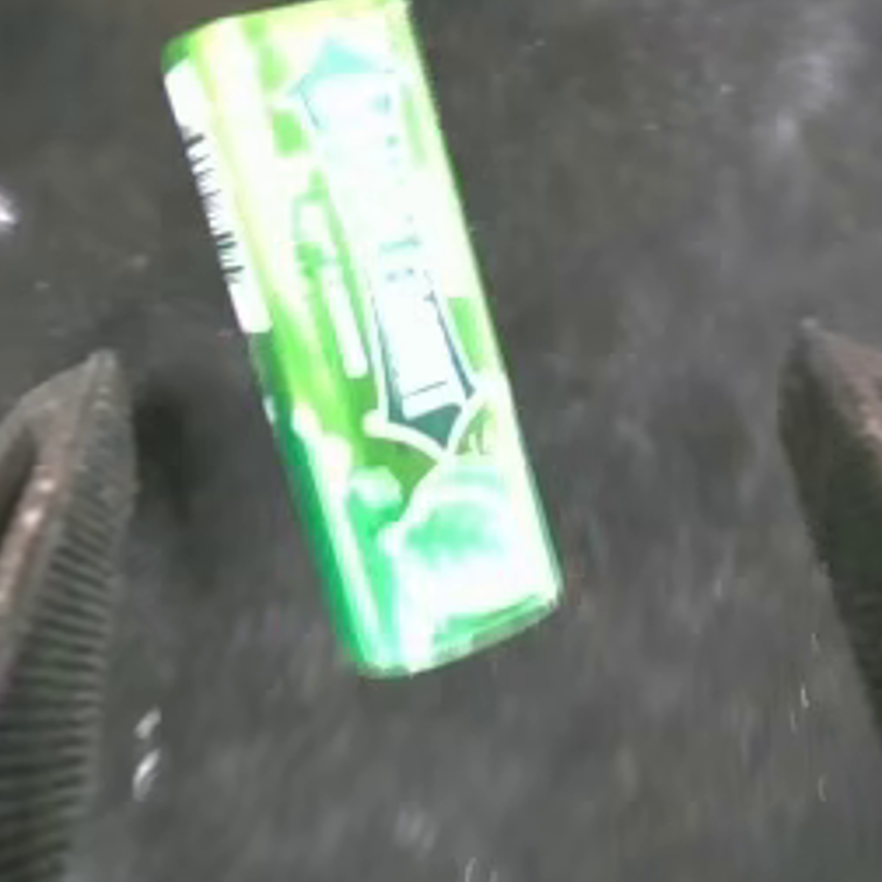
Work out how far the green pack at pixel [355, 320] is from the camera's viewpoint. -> About 137 mm.
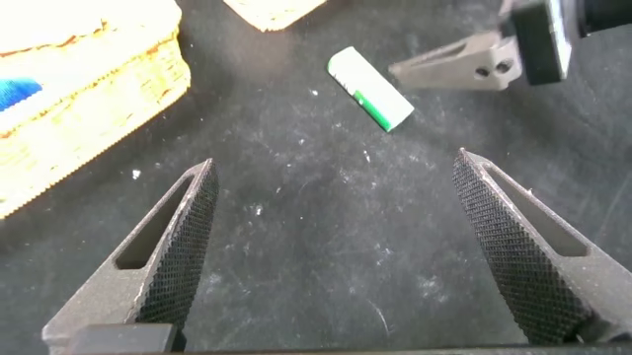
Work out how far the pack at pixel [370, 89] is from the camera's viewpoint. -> About 276 mm.
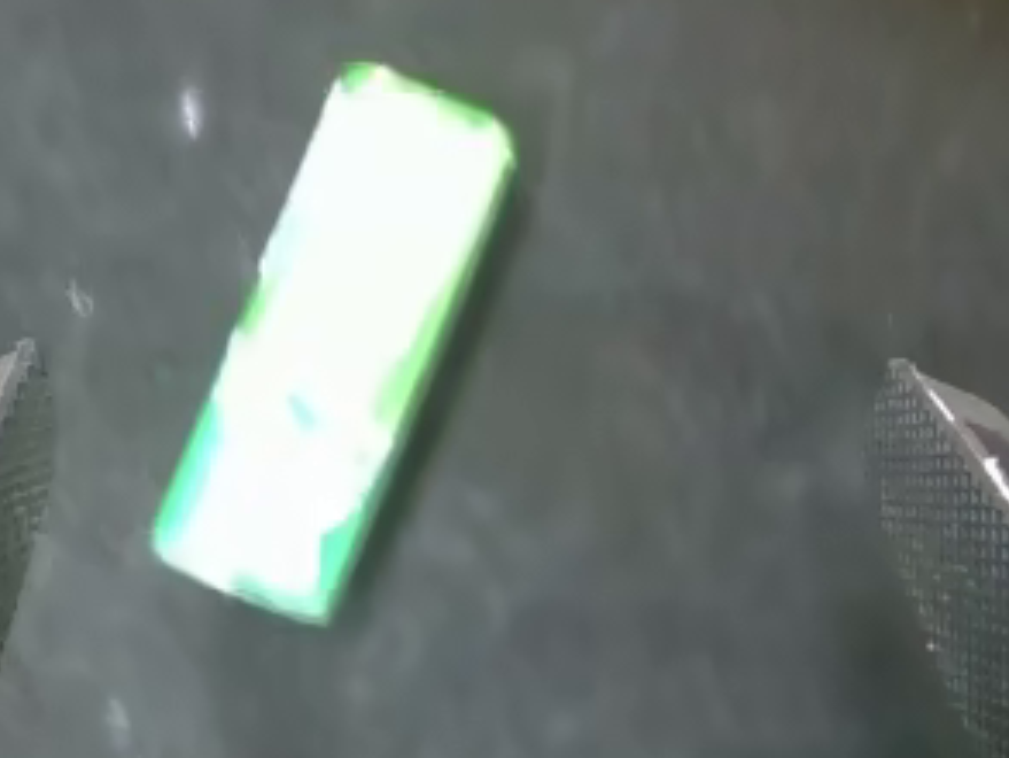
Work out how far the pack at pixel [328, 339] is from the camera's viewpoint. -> About 173 mm.
